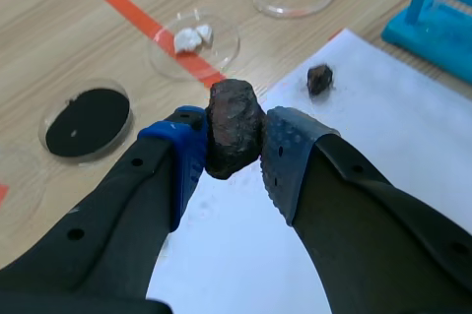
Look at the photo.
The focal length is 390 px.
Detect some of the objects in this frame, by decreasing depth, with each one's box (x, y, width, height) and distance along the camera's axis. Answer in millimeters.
- white chunk: [196, 25, 17, 20], 380 mm
- white chunk: [173, 28, 29, 26], 377 mm
- clear petri dish: [148, 9, 92, 71], 372 mm
- clear petri dish: [38, 79, 95, 84], 354 mm
- black powder: [45, 89, 85, 68], 354 mm

